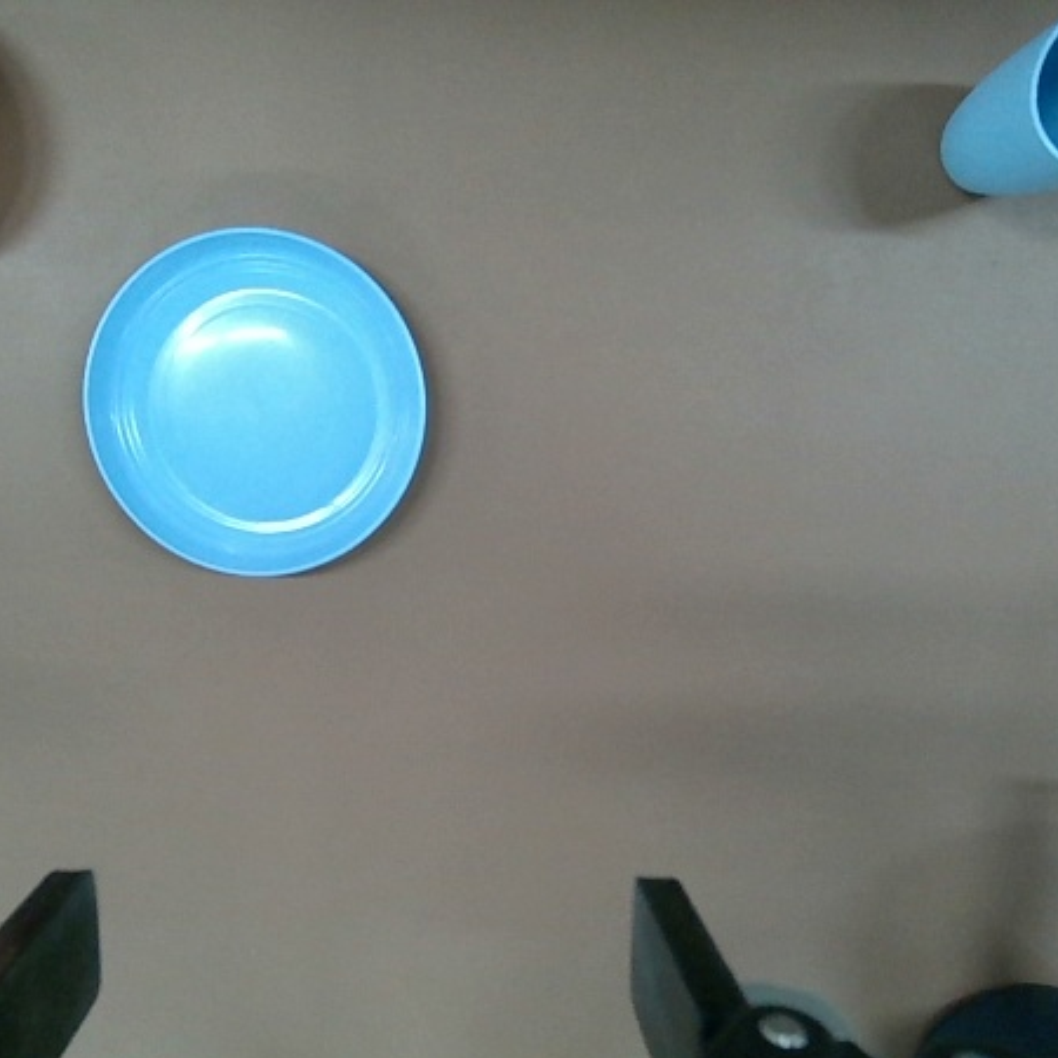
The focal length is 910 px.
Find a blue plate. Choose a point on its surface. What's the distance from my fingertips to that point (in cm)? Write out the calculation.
Where the fingertips would meet: at (373, 899), depth ≈ 16.4 cm
Blue plate: at (255, 400), depth ≈ 54.1 cm
Ahead = object depth - fingertip depth = 54.1 - 16.4 = 37.7 cm
Right of the fingertips ≈ -9.6 cm
Down from the fingertips ≈ -15.9 cm
Total distance = √(ahead² + right² + down²) = √(37.7² + (-9.6)² + (-15.9)²) = 42.0 cm
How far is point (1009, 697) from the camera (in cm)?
56.9
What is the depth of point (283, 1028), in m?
0.628
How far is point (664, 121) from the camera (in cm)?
51.1
